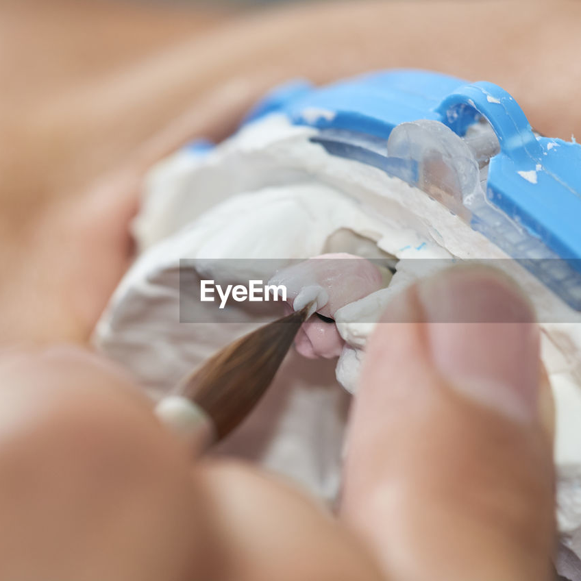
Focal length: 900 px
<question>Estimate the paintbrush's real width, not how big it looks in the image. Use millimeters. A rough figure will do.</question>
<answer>7mm.</answer>
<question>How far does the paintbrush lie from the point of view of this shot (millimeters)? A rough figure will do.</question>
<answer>90mm.</answer>
